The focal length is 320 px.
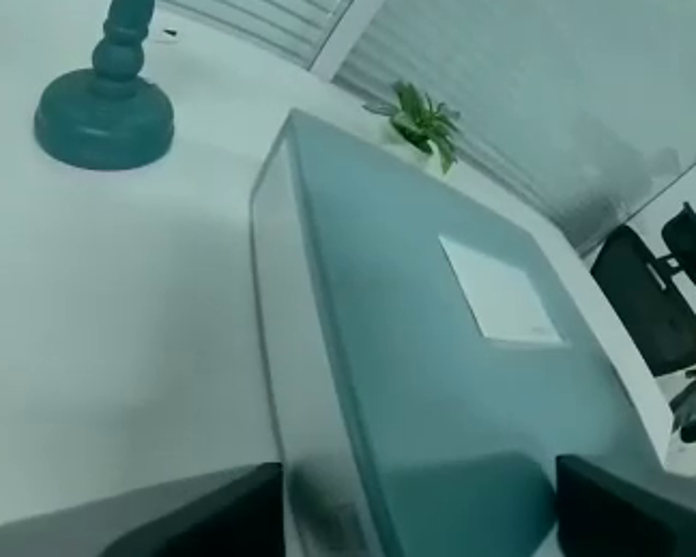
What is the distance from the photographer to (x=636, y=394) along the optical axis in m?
0.38

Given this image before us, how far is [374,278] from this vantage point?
10.7cm

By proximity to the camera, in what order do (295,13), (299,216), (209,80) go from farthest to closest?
(295,13) > (209,80) > (299,216)

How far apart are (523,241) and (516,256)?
0.141 ft

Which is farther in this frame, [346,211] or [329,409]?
[346,211]

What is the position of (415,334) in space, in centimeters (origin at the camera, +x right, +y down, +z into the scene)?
(2.1, 1.8, 10.0)

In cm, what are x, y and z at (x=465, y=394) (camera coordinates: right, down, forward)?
(3.6, 3.7, 9.3)

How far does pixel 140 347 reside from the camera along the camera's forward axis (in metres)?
0.11

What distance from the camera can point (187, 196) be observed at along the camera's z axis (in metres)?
0.16

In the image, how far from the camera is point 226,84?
0.833 ft

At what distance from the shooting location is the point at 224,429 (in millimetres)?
104

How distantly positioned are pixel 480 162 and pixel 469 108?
129 mm

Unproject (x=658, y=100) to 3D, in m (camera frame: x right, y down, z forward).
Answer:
(0.674, -0.427, 0.478)

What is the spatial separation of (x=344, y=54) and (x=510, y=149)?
0.38m

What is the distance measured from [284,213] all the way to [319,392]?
0.07 meters

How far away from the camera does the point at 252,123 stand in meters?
0.24

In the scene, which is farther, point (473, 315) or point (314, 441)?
point (473, 315)

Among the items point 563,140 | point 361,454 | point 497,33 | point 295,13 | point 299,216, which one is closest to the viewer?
point 361,454

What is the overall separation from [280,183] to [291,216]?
0.03 meters

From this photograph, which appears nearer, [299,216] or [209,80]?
[299,216]

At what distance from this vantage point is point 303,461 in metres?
0.09

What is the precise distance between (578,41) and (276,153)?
57.5 cm

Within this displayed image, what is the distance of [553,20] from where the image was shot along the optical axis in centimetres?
36.1
